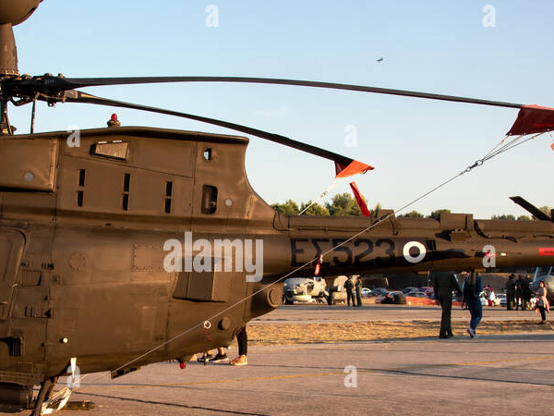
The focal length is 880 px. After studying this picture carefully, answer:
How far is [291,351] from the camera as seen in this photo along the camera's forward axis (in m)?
20.3

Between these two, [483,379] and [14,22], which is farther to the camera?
[483,379]

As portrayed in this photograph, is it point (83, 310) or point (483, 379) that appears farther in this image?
point (483, 379)

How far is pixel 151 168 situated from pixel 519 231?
477cm

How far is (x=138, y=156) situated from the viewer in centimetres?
1020

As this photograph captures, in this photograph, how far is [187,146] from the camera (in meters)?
10.3

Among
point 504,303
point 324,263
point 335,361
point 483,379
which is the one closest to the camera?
point 324,263

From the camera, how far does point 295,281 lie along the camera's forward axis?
194 feet

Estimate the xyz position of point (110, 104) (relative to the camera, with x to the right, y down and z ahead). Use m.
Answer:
(-1.97, -1.22, 10.48)

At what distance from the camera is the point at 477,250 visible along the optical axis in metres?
11.3

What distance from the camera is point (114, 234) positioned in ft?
32.8

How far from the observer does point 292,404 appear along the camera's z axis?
1172 cm

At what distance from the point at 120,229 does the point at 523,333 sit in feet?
66.1

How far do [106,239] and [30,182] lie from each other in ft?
3.54

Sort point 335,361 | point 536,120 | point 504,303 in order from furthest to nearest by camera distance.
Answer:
point 504,303 > point 335,361 > point 536,120

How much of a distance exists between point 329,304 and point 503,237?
155 ft

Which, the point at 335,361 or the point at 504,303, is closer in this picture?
the point at 335,361

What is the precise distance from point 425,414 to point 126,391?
4696 mm

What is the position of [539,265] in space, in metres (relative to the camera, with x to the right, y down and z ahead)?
(3.35, 0.75, 11.52)

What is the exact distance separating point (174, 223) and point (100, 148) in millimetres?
1203

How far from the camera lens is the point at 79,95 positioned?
10.1 m

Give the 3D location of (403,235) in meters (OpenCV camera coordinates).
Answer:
(1.59, 0.35, 11.26)

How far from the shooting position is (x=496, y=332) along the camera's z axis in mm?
28128
